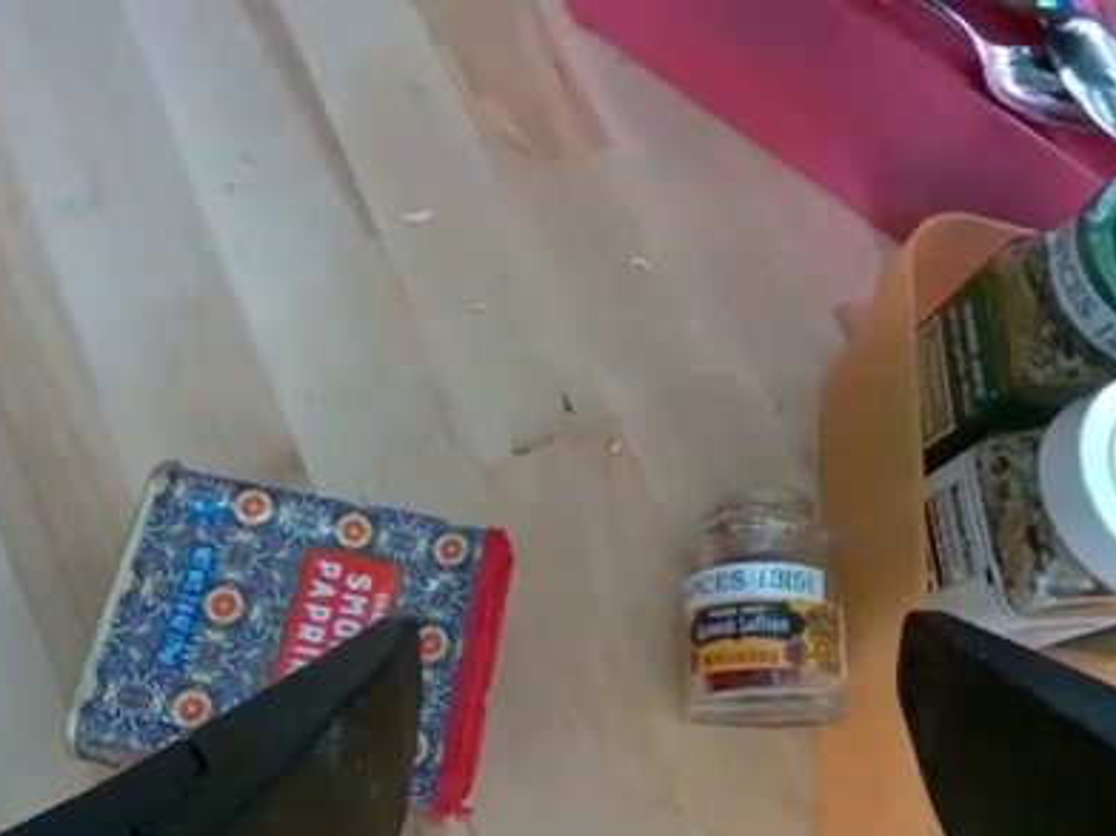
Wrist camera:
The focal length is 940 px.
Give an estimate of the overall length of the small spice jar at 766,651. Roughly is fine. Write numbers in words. six centimetres
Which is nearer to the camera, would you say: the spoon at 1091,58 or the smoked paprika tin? the smoked paprika tin
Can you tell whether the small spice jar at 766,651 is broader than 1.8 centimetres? yep
